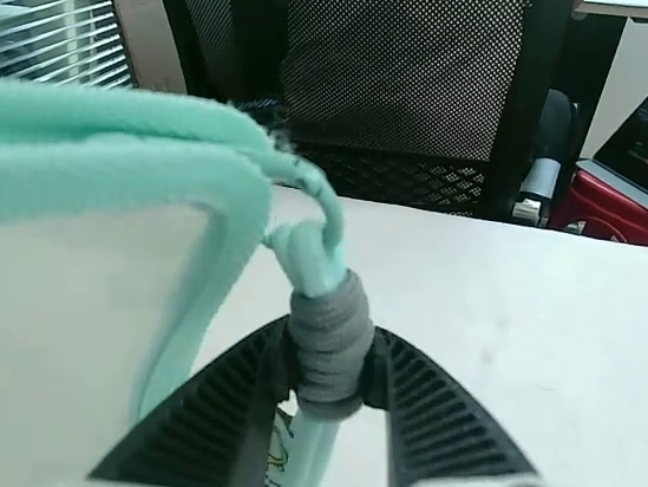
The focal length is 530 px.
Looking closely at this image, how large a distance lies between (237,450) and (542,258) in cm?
35.0

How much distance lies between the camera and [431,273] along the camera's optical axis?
1.213 feet

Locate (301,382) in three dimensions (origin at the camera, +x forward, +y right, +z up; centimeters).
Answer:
(12.6, -0.5, -3.3)

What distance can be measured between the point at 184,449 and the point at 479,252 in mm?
334

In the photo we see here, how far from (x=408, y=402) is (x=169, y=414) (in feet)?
0.145

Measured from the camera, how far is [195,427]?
0.305 feet

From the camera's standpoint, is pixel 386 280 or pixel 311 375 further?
pixel 386 280

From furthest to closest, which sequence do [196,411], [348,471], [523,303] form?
[523,303] > [348,471] > [196,411]

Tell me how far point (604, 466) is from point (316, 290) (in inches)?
8.96

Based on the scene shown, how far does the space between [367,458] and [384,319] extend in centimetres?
9.4

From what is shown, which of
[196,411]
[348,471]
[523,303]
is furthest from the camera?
[523,303]

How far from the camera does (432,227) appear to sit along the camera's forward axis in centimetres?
41.1

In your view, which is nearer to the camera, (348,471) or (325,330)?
(325,330)

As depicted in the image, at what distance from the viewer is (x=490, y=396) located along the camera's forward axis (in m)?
0.292

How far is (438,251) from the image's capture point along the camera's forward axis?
1.276ft

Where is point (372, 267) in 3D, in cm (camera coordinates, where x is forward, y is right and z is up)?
(37.0, 3.4, -1.7)

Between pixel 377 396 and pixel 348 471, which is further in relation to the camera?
pixel 348 471

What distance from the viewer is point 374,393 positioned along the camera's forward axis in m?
0.124

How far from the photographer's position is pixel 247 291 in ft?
1.151

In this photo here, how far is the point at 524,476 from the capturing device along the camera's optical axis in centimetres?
7.7

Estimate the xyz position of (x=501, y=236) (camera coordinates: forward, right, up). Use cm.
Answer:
(40.7, 13.7, 0.5)

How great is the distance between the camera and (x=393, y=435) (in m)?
0.094

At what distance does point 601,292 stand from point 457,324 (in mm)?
115
